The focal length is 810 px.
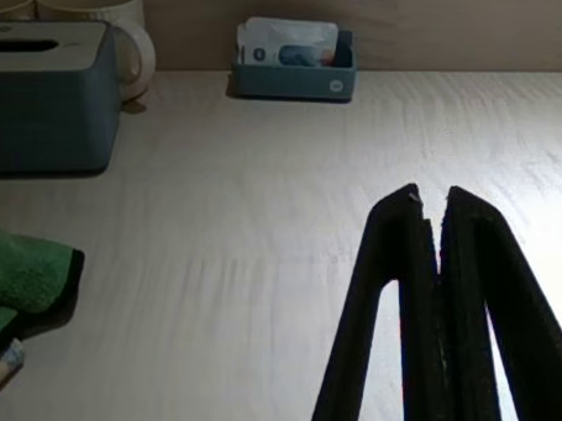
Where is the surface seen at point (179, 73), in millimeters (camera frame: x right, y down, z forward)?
(-99, -137, 828)

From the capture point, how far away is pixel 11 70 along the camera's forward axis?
597 millimetres

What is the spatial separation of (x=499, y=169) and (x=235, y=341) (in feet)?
0.989

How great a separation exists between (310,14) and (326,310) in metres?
0.392

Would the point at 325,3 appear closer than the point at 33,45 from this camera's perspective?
No

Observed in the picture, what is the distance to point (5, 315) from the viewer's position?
463 millimetres

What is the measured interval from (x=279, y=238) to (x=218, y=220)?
0.051 meters

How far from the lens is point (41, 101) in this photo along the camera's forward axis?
609mm

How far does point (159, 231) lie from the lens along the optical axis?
1.928 ft

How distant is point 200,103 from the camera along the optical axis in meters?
0.773

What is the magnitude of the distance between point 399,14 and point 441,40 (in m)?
0.054

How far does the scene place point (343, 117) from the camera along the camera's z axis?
748mm

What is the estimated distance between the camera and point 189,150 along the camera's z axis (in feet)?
2.268

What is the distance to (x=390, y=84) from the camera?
814 millimetres

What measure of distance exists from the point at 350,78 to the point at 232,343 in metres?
0.361

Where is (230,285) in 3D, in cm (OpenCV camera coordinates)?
(-3.2, 5.0, 53.1)

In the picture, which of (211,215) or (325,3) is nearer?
(211,215)

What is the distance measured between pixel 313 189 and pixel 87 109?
180 millimetres

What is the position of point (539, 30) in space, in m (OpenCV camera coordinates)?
(0.271, -0.189, 0.824)

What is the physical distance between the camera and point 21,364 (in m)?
0.470
